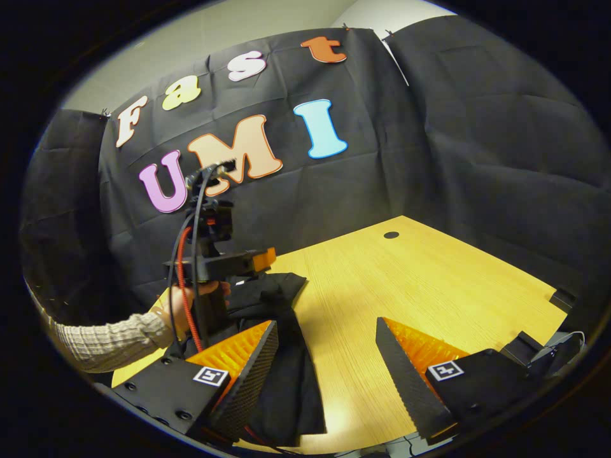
### How far from the camera would you say the spot at (280,329) is (mm)? Reply in plain English.
It's about 358 millimeters away.

### How far from the camera would you say the spot at (384,315) is (mm)? Reply in plain English.
It's about 334 millimeters away.

### How far from the camera would you say the spot at (415,229) is (mm)? Reply in plain English.
It's about 670 millimeters away.

### How far from the camera would you say the spot at (377,226) is (mm)? Reply in plain English.
It's about 807 millimeters away.

### How far from the camera would you say the spot at (260,124) is (mm)? Reply in plain English.
It's about 761 millimeters away.

### How far from the camera would you say the spot at (294,404) is (mm)? Reply in plain English.
It's about 184 millimeters away.

### What's the camera's distance to the spot at (236,237) (mm)? Reply in plain English.
That's 878 millimeters.

